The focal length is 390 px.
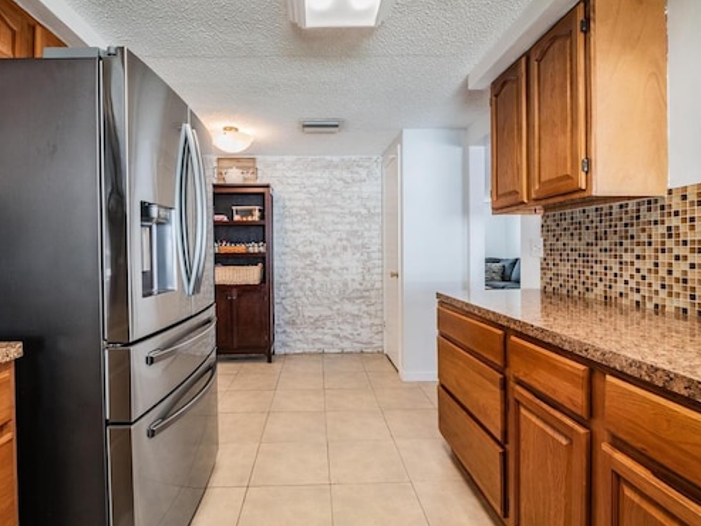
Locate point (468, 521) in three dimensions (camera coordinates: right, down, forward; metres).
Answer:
(0.51, 1.13, 1.77)

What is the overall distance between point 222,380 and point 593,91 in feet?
11.1

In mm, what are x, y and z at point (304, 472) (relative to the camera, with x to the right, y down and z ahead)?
(-252, 1123, 2102)

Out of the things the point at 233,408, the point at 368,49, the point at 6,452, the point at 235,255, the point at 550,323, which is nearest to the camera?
the point at 6,452

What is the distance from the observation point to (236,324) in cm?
404

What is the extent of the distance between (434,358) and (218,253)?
2.45 meters

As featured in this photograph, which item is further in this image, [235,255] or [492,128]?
[235,255]

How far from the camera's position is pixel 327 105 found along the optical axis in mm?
2858

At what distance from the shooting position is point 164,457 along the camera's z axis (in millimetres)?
1410

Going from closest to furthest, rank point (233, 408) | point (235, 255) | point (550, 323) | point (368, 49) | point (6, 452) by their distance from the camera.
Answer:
point (6, 452) → point (550, 323) → point (368, 49) → point (233, 408) → point (235, 255)

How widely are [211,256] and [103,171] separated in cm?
84

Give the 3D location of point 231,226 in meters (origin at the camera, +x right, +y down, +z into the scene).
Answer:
(-1.38, -0.42, 4.37)

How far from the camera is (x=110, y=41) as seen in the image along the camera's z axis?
6.20 ft

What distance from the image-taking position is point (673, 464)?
84 centimetres

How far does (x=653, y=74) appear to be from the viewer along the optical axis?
5.15 feet

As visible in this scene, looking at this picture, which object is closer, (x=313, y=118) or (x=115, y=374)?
(x=115, y=374)

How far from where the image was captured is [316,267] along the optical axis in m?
4.46

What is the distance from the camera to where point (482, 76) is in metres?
2.26

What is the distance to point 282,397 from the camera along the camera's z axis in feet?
10.3

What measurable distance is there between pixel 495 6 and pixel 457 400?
1.87 metres

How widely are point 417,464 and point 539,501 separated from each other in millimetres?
964

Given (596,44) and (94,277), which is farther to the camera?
(596,44)

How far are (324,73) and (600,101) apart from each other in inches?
57.2
